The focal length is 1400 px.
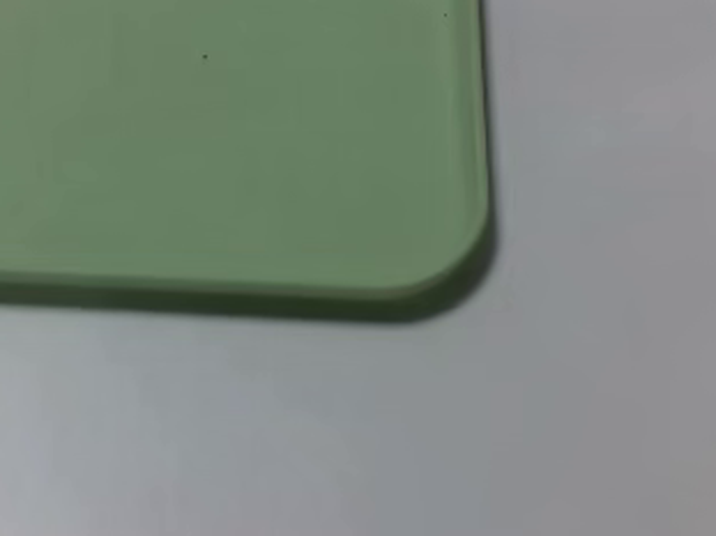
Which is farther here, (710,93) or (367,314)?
(710,93)

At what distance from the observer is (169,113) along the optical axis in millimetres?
426

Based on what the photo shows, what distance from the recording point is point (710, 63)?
45.3 centimetres

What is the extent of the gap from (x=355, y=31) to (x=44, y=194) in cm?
11.3

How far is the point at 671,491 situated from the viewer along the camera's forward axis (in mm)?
384

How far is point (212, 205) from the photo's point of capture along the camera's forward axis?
0.412 meters

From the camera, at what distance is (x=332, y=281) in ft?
1.302

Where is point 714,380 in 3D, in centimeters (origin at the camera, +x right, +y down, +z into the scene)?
(9.7, 3.1, 40.0)

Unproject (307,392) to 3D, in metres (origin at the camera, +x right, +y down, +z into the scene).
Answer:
(-0.014, 0.034, 0.388)

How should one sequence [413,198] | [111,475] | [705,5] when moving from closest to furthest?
[111,475], [413,198], [705,5]

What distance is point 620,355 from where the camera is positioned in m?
0.401

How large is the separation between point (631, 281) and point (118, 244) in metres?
0.148

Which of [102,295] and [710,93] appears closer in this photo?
[102,295]

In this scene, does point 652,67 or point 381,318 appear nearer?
point 381,318

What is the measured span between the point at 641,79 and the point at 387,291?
11.7 cm

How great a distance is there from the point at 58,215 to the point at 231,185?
2.05 inches

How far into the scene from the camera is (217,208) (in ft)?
1.349

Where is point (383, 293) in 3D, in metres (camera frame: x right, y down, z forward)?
(0.007, 0.007, 0.395)

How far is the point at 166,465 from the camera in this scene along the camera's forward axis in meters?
0.374

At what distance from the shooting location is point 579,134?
43.6 centimetres

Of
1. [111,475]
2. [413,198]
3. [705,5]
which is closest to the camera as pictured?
[111,475]

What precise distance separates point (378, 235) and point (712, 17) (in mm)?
139

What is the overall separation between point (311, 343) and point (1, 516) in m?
0.096
